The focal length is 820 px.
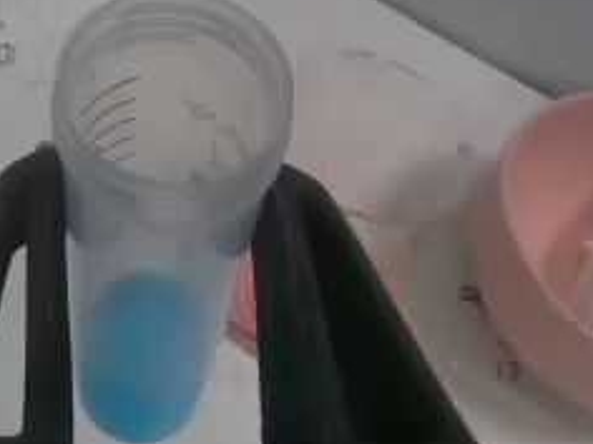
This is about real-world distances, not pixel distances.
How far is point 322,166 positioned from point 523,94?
0.474 feet

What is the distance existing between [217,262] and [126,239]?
15 millimetres

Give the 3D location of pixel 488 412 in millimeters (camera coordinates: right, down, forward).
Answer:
(78, 81, 376)

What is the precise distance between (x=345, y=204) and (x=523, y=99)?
0.146 meters

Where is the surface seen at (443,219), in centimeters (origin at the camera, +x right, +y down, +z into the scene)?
(6.9, -0.1, 43.2)

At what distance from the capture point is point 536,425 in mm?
381

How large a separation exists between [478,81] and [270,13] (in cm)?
12.4

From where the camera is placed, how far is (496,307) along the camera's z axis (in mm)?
370

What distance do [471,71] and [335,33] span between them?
0.080 m

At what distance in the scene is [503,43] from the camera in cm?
50.2

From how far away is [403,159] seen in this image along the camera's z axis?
0.447 m

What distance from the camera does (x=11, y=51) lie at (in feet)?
1.333

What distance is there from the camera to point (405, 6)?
0.515 m

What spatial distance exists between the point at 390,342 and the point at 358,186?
0.333 meters

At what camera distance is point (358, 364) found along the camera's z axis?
96 millimetres

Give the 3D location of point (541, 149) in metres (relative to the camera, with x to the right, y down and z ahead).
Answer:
(0.103, -0.032, 0.395)

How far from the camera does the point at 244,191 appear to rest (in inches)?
4.42

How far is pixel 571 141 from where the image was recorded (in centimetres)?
40.6

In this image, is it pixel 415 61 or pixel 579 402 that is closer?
pixel 579 402
